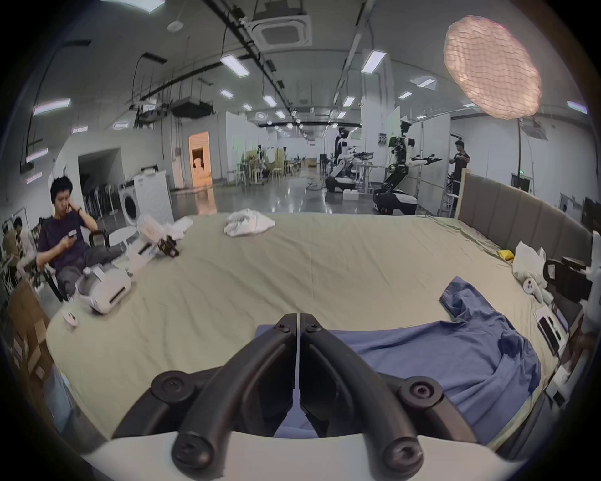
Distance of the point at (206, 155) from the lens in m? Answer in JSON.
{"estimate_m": 5.91}
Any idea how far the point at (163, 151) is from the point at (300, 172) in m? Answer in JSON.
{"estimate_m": 5.57}
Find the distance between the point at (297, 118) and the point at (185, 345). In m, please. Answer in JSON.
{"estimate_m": 7.75}
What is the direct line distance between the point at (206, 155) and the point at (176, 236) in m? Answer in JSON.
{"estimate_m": 6.98}
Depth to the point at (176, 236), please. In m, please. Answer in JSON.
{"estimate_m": 0.71}
